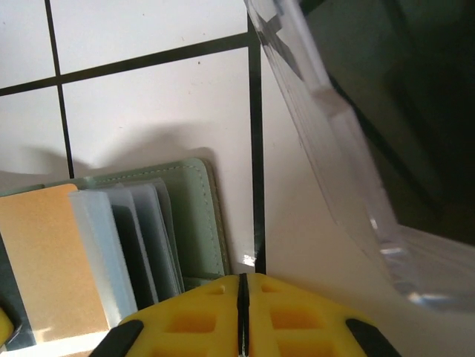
Prompt: So how far away from us is the tan card near (48,260) in this picture?
Response: ~12.5 cm.

Prompt: Lateral offset direction of the tan card near (48,260) relative to the TCP: left or right?
Response: Left.

